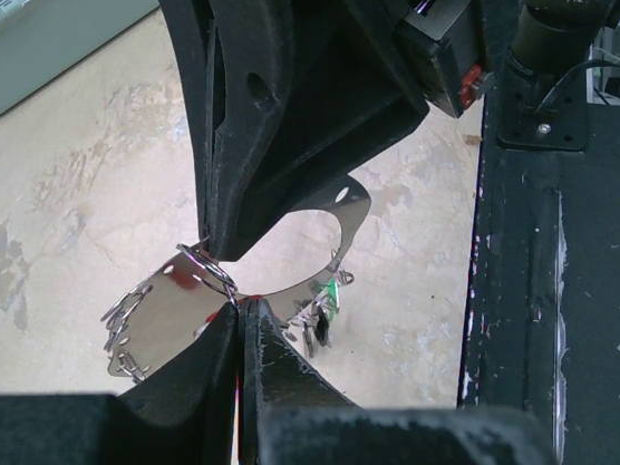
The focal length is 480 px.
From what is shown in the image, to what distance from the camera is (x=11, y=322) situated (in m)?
0.41

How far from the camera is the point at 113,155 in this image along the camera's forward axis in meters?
0.47

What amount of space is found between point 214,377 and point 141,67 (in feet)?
1.65

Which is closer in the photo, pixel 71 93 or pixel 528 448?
pixel 528 448

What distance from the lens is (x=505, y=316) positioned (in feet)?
1.22

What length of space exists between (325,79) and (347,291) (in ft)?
0.94

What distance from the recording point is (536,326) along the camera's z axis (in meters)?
0.37

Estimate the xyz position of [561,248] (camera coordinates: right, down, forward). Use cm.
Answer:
(19.5, 1.2, 38.7)

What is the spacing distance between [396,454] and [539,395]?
1.188 feet

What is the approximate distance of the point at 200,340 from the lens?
0.11 meters

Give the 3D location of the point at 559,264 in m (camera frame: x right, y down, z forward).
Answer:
(0.190, 0.025, 0.382)

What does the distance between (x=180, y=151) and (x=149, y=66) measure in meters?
0.12

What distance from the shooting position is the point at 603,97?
43.4cm

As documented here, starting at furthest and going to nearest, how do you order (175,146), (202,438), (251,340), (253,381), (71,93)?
1. (71,93)
2. (175,146)
3. (251,340)
4. (253,381)
5. (202,438)

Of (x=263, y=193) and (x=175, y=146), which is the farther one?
(x=175, y=146)

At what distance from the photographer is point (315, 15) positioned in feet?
0.29

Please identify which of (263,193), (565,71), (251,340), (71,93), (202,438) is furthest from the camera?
(71,93)

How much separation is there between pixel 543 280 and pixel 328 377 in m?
0.18

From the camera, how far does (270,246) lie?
0.41 meters

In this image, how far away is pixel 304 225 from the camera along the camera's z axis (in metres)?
0.42

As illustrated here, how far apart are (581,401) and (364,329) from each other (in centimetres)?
15.4

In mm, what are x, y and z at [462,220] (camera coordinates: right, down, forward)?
(126, -10, 409)
